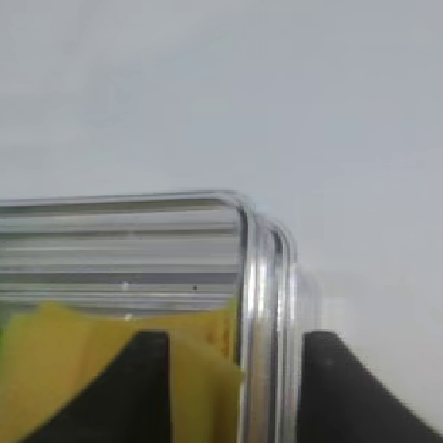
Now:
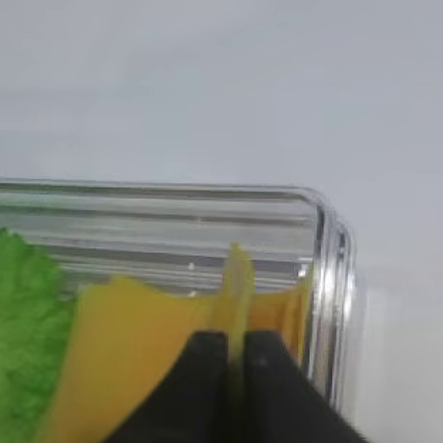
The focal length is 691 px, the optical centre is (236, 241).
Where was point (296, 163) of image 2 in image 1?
[237, 164]
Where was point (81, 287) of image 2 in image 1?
[8, 318]
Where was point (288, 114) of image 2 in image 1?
[226, 110]
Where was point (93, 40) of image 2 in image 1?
[15, 48]
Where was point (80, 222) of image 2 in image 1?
[9, 246]
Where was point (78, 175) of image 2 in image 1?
[7, 195]
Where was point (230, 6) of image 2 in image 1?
out of view
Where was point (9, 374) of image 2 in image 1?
out of view
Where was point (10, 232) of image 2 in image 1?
out of view
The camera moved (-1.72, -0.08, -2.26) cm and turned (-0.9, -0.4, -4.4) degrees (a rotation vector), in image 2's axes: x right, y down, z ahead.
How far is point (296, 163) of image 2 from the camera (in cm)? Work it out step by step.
Same point in image 1: (237, 164)
Lens distortion: small
With the camera's turn undone = (237, 164) rotated by (0.9, 0.4, 4.4) degrees = (248, 153)
Parallax in x = 248 - 296 = -48 px
Pixels from centre = 248 - 236 = 12 px
Depth = (focal length × move right - pixels from centre × move ahead) / parallax = (691 × (-1.72) - 12 × (-2.26)) / (-48) = (-1188.52 - (-27.12)) / (-48) = -1161.4 / (-48) = 24.2 cm
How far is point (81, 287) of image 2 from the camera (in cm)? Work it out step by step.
Same point in image 1: (8, 318)
Lens distortion: small
With the camera's turn undone = (8, 318) rotated by (0.9, 0.4, 4.4) degrees = (9, 289)
Parallax in x = 9 - 81 = -72 px
Pixels from centre = 9 - 236 = -227 px
Depth = (focal length × move right - pixels from centre × move ahead) / parallax = (691 × (-1.72) - (-227) × (-2.26)) / (-72) = (-1188.52 - 513.02) / (-72) = -1701.54 / (-72) = 23.6 cm
